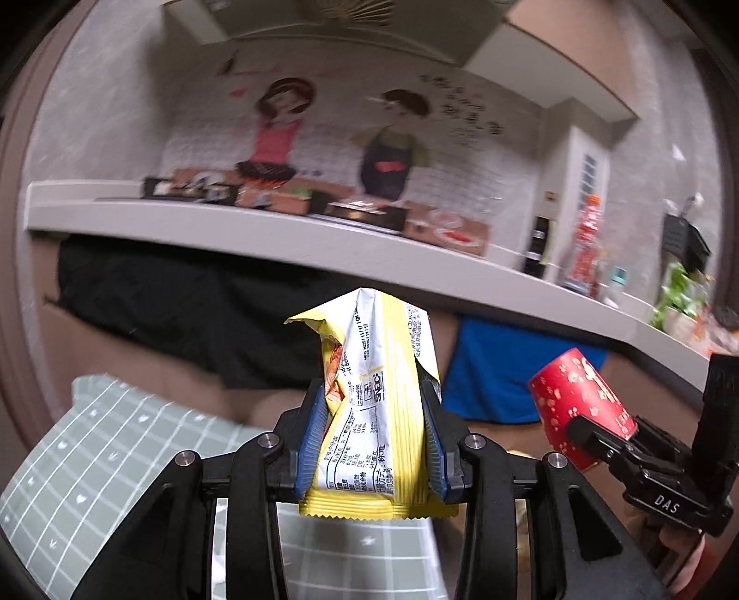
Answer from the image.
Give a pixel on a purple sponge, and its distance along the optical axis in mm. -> I don't see a purple sponge.
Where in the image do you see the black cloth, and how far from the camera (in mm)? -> <184, 305>, 331 millimeters
